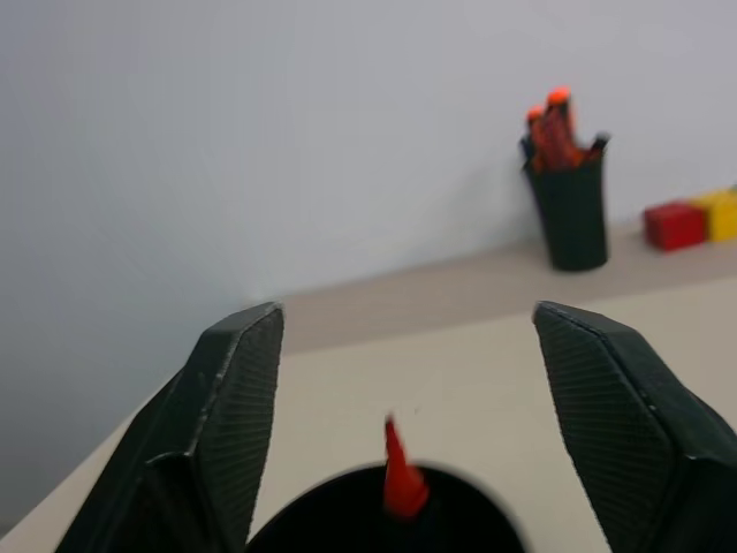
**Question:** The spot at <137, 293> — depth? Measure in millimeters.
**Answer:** 781 mm

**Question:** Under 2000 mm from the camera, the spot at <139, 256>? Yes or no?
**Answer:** yes

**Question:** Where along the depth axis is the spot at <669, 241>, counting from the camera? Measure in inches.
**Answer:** 19 in

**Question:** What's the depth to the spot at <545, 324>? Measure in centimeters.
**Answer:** 10 cm

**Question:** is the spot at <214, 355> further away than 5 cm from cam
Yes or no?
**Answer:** yes

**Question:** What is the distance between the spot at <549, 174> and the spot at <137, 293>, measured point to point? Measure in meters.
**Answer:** 0.67 m

